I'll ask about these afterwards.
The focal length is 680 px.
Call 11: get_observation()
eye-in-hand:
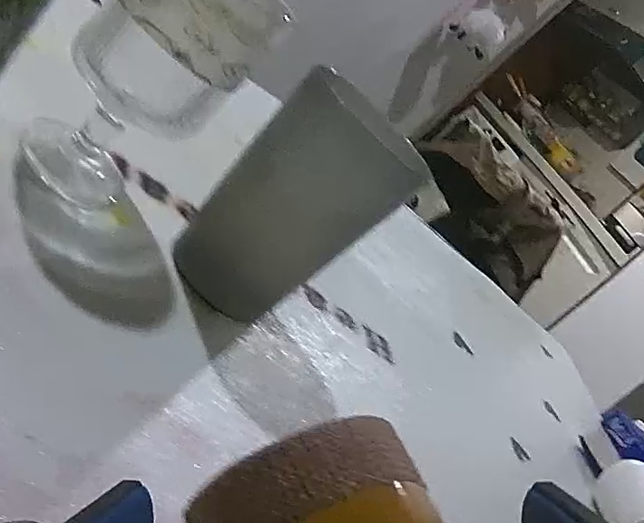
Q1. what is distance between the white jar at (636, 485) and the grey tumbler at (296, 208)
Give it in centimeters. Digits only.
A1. 41.1

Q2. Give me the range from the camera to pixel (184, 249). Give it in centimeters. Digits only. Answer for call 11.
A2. 31.5

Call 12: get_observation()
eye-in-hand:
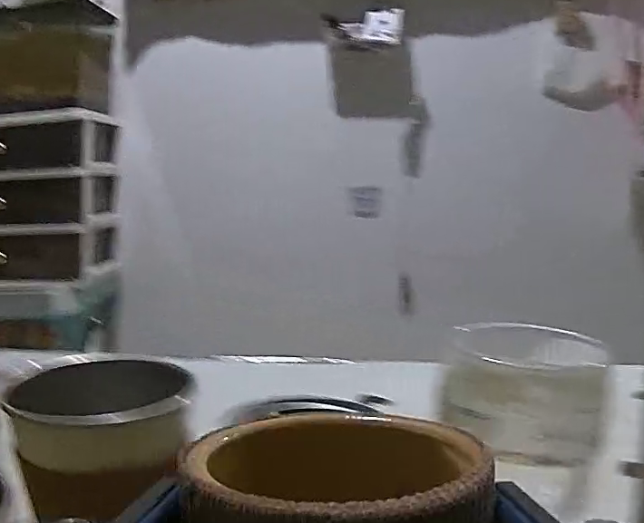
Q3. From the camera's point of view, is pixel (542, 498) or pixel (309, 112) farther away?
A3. pixel (309, 112)

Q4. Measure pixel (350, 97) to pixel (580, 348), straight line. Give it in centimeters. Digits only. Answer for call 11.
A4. 194.5

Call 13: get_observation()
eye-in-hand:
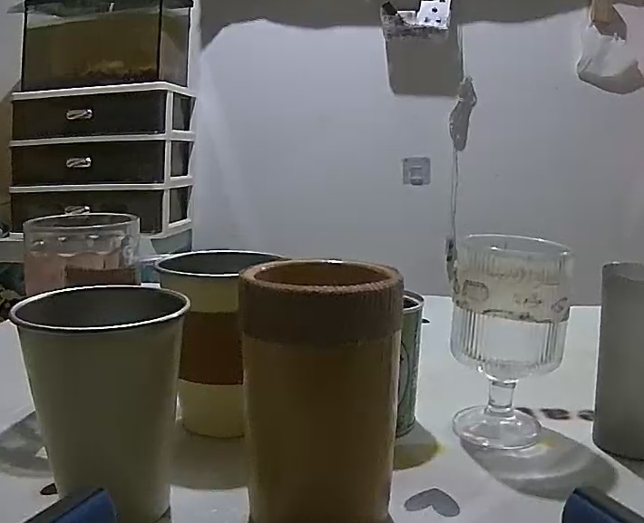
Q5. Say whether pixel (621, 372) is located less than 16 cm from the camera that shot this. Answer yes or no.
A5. No.

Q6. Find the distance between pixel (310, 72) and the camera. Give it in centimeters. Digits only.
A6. 134.2

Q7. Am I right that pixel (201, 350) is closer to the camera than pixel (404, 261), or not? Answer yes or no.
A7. Yes.

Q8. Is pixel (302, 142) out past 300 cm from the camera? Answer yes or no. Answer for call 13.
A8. No.

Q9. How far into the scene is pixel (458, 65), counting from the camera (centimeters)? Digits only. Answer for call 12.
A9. 118.6

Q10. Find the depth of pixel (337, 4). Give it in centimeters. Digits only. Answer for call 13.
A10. 130.7

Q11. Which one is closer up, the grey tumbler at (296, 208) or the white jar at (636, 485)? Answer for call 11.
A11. grey tumbler

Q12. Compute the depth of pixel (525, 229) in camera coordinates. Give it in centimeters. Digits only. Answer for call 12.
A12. 122.0

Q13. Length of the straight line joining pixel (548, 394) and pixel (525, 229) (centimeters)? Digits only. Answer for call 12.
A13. 102.6

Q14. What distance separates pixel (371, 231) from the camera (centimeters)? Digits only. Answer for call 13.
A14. 138.3

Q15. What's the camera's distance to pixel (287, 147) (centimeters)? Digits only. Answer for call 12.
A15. 122.4

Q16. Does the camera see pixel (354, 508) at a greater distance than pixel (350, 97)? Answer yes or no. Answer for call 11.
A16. No.

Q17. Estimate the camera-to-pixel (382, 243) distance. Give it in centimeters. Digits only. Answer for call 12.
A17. 124.1

